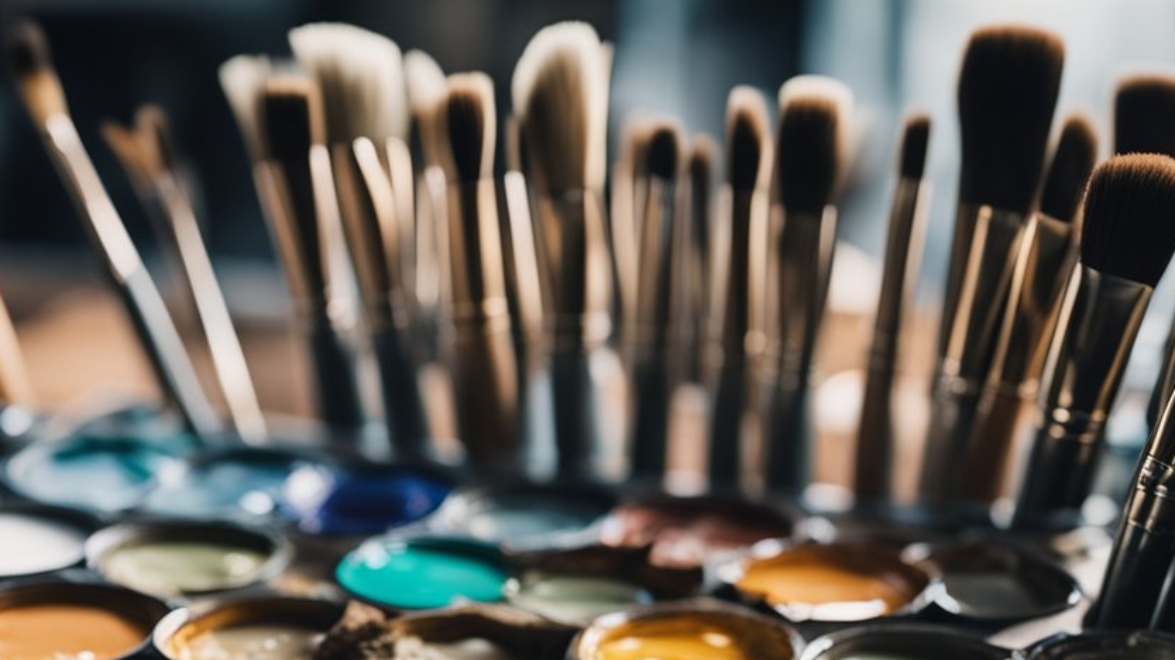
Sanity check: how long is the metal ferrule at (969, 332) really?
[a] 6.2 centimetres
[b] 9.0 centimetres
a
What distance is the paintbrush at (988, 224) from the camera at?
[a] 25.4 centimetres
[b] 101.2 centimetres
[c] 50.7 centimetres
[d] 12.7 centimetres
c
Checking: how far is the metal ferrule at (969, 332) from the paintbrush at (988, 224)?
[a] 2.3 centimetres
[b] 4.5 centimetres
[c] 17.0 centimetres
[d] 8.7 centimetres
a
